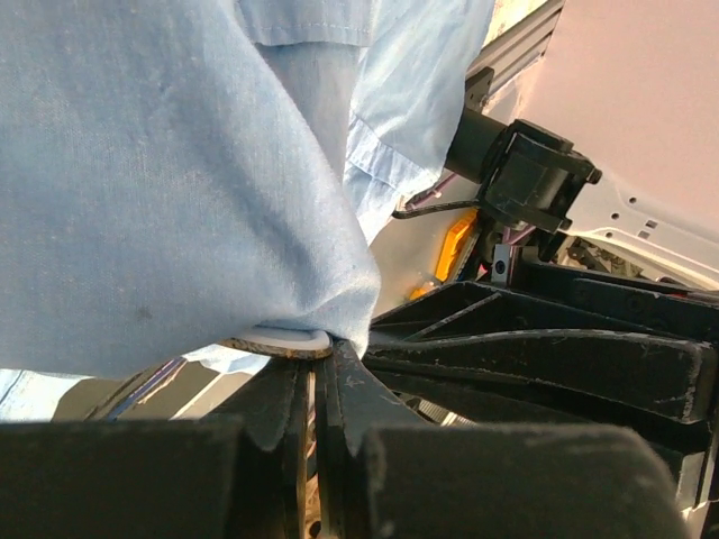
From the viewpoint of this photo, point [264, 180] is 4.7 in away.
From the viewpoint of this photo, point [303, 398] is 3.5 in away.
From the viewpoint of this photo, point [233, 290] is 4.5 in away.
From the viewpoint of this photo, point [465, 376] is 6.6 in away.
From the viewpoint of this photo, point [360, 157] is 15.1 in away.
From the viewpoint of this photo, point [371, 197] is 16.3 in away.
